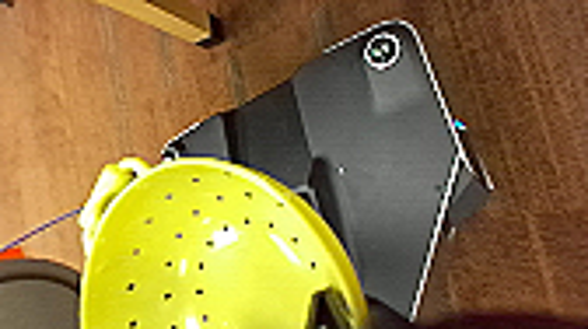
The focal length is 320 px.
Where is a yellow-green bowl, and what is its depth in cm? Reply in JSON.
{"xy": [211, 253], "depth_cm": 17.5}
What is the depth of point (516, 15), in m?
0.64
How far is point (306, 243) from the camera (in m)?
0.17
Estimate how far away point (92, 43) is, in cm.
140.4
